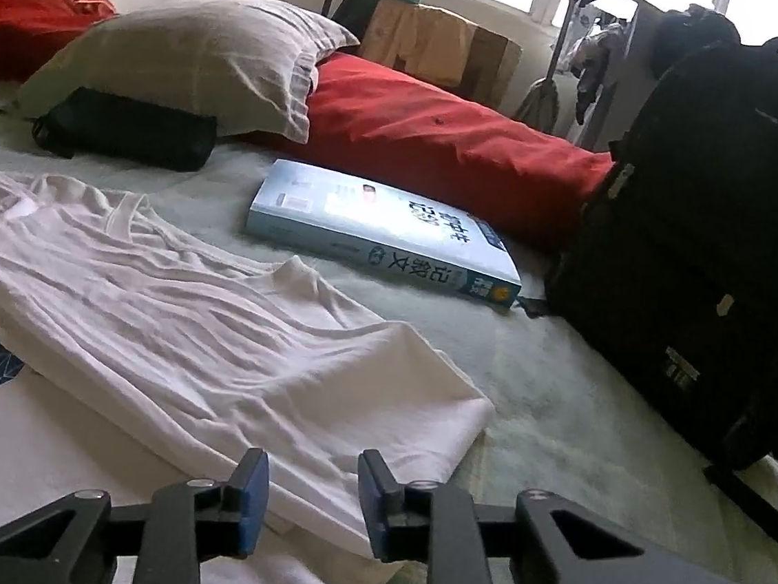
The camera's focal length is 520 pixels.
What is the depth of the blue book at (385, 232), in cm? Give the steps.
True size ~ 26.0 cm
Edges: (257, 192), (520, 274)
Size in the image = sqrt((520 - 257)**2 + (274 - 192)**2) = 275 px
Depth = focal length * true size / size in the image = 520 * 26.0 / 275 = 49.2 cm
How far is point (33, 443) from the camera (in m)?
0.190
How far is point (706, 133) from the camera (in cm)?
35.9
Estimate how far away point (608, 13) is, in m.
1.292
